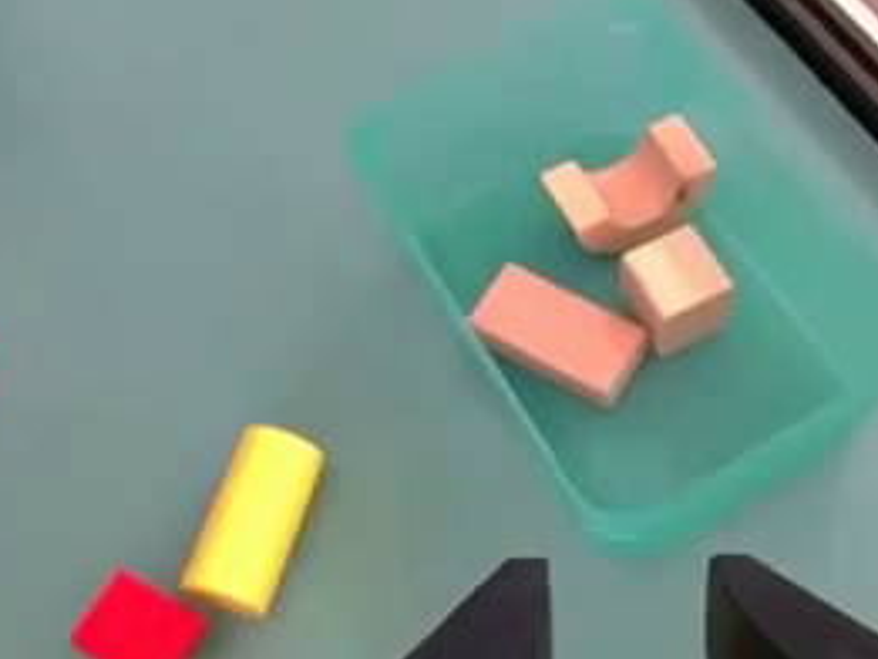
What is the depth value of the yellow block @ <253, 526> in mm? 370mm from the camera.
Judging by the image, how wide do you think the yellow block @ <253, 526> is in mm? 30mm
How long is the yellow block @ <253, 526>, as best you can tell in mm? Looks like 63mm.
